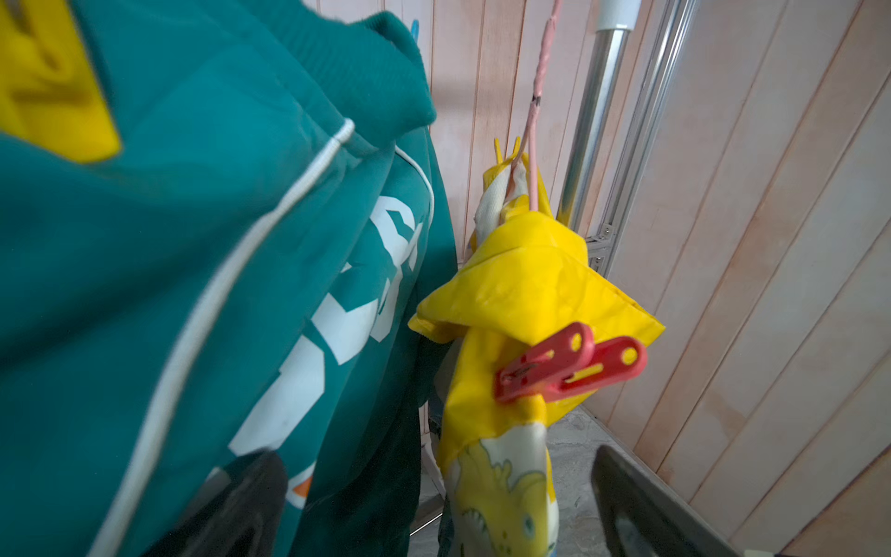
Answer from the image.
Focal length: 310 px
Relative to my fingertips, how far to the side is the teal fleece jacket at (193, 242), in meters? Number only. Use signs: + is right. -0.054
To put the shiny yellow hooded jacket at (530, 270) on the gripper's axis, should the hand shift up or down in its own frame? up
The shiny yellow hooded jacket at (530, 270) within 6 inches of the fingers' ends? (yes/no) Yes.
